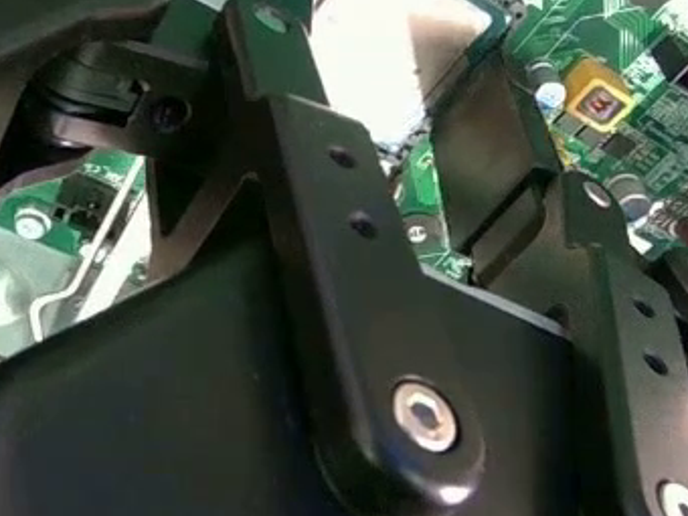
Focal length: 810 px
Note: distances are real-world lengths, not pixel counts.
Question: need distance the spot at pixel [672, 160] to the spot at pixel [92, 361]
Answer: 14.6 centimetres

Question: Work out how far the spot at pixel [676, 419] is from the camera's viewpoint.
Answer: 8.6 centimetres

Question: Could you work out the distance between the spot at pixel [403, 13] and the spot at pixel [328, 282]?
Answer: 8.3 centimetres

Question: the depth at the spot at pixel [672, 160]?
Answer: 17.4 centimetres

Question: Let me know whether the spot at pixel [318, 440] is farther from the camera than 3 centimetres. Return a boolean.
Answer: true

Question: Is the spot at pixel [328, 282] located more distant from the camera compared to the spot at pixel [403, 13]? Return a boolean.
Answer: false

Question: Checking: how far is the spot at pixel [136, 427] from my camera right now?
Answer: 6.2 centimetres

